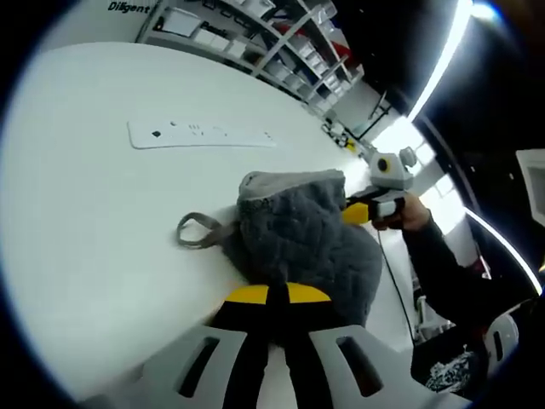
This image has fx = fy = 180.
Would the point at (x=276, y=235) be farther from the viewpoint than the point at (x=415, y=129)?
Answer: no
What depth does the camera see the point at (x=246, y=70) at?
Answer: approximately 2.30 m
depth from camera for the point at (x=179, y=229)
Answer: approximately 0.12 m
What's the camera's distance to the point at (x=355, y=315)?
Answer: approximately 0.11 m
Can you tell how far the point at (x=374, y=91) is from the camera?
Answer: approximately 4.36 m
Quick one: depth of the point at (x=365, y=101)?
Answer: approximately 4.59 m
